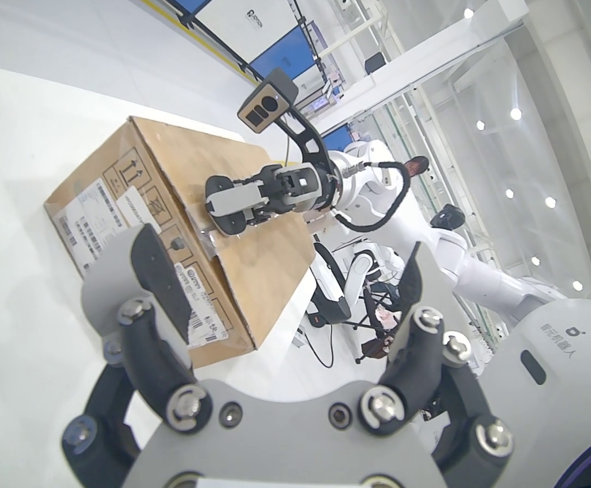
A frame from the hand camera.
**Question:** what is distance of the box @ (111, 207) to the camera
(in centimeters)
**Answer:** Looks like 23.8 cm.

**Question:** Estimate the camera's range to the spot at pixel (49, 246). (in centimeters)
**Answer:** 25.7 cm, roughly.

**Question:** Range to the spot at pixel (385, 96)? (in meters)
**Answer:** It's 5.385 m away.

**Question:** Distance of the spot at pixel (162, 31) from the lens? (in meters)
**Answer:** About 2.010 m from the camera.

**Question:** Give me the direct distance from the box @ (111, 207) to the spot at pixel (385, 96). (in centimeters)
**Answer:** My estimate is 636.6 cm.

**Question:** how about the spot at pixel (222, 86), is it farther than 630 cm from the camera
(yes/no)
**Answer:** No

